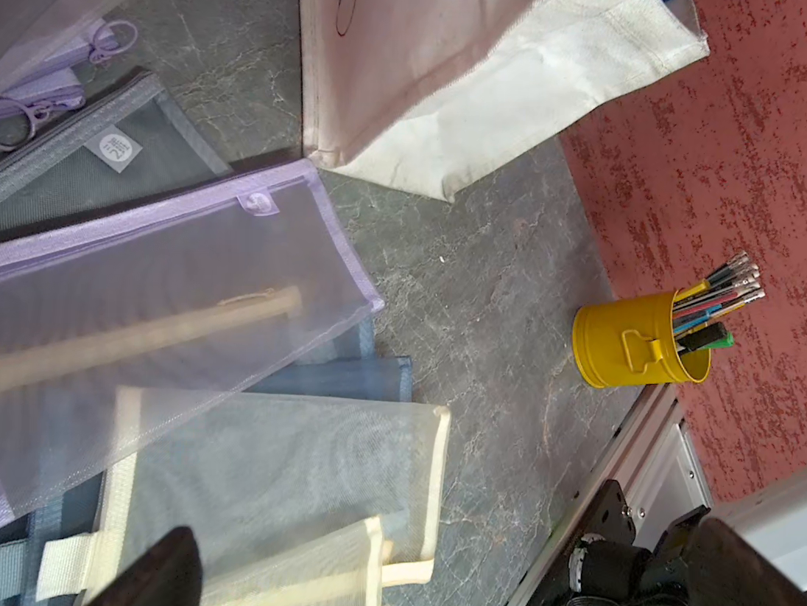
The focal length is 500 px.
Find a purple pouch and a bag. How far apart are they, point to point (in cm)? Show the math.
Purple pouch: pixel (27, 335), depth ≈ 23.9 cm
Bag: pixel (474, 35), depth ≈ 26.7 cm
Gap in the image plane ≈ 26.3 cm
Depth gap = 26.7 − 23.9 = 2.8 cm
Distance = √(gap in the image plane² + depth gap²) = √(26.3² + 2.8²) = 26.4 cm
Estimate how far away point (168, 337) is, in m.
0.283
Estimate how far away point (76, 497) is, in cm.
22.4
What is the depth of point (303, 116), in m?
0.378
